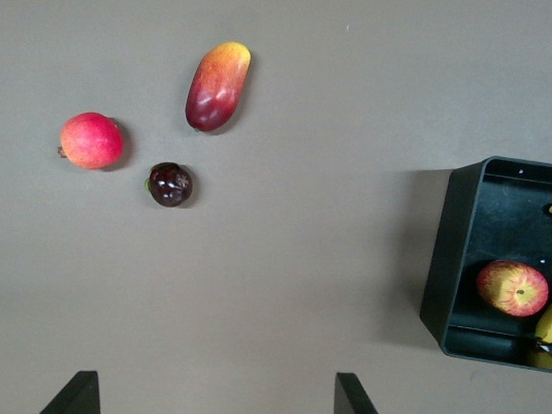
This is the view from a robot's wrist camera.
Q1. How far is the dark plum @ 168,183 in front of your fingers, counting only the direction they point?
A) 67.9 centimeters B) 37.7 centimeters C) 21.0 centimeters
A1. B

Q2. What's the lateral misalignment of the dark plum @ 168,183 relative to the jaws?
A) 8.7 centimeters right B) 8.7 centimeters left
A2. B

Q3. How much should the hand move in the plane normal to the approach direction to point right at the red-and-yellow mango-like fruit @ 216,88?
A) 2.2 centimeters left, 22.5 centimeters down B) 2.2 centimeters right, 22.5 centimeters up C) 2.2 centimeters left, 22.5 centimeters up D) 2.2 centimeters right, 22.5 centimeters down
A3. C

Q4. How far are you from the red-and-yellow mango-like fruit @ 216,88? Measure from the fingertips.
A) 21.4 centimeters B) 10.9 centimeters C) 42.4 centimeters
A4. C

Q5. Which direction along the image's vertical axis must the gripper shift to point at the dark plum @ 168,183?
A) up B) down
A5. A

